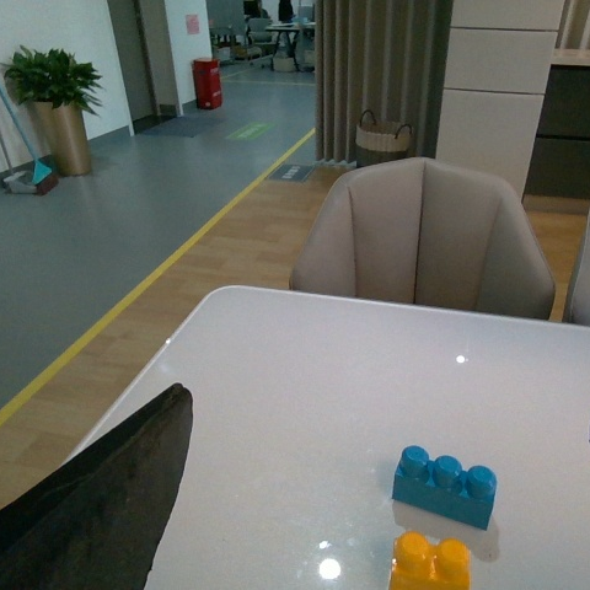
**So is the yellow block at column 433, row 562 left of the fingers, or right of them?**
right

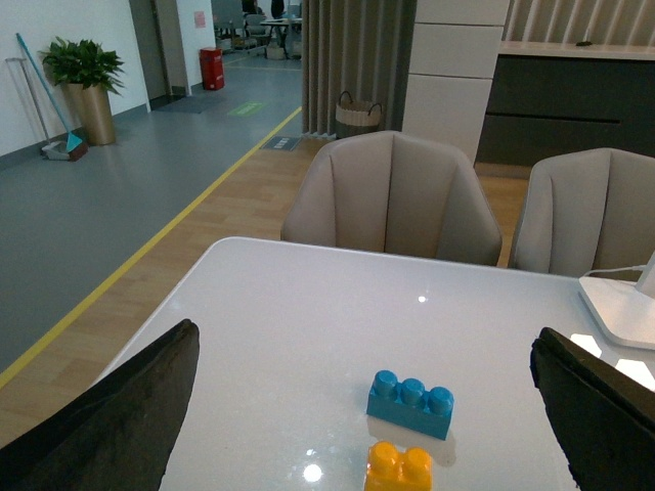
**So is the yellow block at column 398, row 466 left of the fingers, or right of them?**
right

